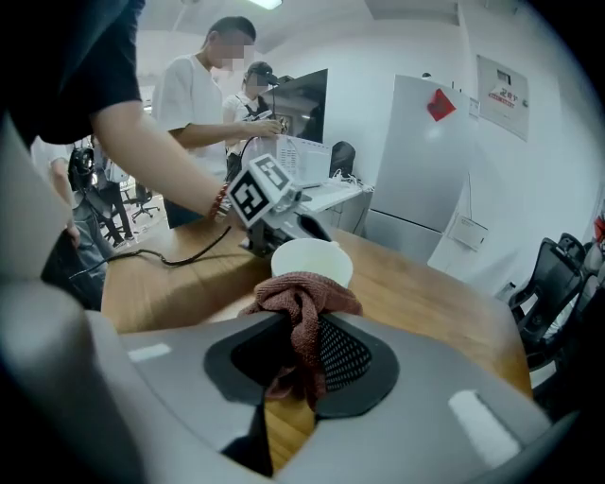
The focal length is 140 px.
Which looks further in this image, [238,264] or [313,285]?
[238,264]

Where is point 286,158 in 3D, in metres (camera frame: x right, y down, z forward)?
(-0.076, -0.362, 0.578)

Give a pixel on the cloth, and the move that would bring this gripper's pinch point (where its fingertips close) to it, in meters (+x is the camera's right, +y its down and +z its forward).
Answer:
(303, 303), offset (0.007, -0.006, -0.005)

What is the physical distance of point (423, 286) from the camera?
0.255m

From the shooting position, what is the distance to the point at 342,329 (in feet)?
0.257

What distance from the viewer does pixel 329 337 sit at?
0.294ft

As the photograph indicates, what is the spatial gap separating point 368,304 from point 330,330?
16.5 cm

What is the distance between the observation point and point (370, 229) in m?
0.925

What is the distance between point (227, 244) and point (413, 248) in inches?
40.87

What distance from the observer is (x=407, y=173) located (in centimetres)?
66.0

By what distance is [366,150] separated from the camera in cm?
115.1

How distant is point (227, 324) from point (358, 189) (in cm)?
107.9

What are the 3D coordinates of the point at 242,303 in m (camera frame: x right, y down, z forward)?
(-0.097, 0.100, 0.203)

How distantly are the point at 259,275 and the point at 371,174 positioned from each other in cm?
138.7

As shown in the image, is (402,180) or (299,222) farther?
(402,180)

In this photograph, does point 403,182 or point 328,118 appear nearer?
point 403,182

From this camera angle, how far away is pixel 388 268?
30.2 centimetres

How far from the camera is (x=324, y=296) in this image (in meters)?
0.104
